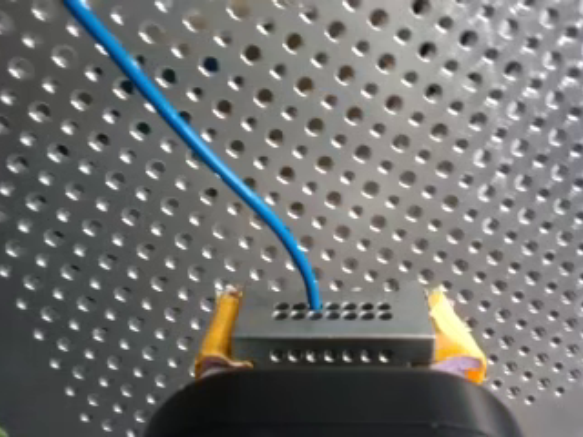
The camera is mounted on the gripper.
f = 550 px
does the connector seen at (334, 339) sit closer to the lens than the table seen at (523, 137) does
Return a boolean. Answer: true
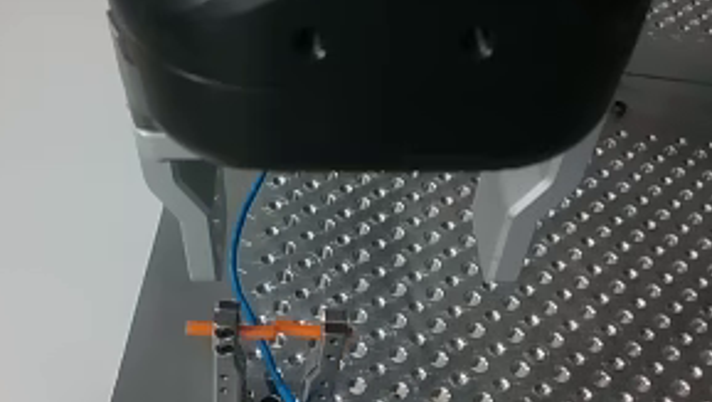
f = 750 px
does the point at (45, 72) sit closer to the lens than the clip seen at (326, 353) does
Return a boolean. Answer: false
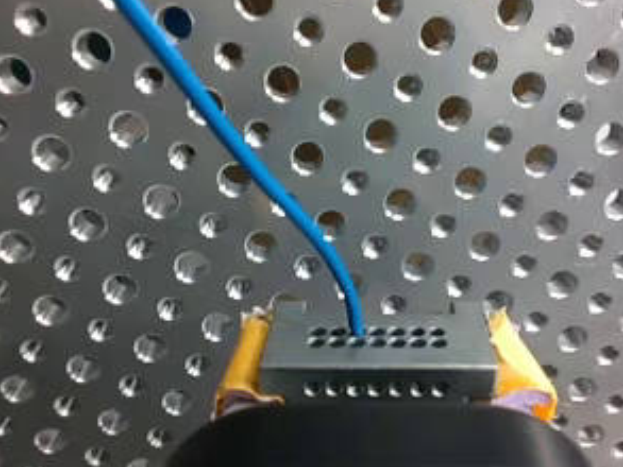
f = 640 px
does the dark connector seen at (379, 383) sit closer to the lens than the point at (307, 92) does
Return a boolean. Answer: true
